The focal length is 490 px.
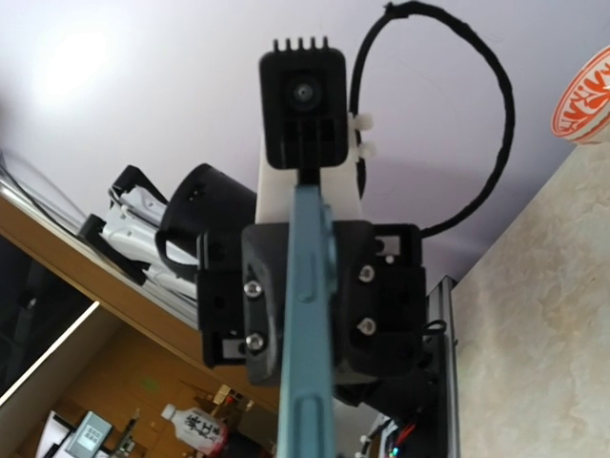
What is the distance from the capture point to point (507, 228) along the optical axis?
575 mm

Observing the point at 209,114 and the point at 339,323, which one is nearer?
the point at 339,323

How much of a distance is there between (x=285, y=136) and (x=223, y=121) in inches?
19.04

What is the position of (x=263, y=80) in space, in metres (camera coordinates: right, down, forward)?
(-0.015, -0.059, 0.189)

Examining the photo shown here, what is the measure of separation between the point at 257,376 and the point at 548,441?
0.805ft

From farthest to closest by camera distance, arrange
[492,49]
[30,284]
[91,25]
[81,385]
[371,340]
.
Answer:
[81,385], [30,284], [91,25], [492,49], [371,340]

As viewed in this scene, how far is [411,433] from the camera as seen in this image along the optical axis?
46.8 cm

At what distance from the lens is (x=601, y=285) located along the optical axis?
0.35 metres

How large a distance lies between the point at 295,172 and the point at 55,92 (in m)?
0.64

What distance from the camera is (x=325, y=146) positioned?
19.7cm

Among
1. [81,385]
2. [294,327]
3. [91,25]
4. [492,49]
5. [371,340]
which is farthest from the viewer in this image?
[81,385]

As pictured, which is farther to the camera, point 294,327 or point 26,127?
point 26,127

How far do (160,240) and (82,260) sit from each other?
1532mm

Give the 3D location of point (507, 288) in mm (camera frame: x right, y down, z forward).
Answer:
(220, 63, 491)

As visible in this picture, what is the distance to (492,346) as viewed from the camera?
0.45 meters

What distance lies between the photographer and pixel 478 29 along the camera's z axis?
53.2 cm

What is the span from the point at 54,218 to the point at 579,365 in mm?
809

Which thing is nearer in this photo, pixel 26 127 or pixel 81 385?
pixel 26 127

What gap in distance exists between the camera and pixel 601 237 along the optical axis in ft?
1.25

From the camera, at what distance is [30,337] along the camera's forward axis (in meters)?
5.22

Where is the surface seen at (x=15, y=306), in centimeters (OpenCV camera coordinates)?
(-304.6, 82.8, 473.0)

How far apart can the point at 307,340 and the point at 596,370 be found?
1.018 ft

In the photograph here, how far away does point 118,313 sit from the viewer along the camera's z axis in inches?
65.45
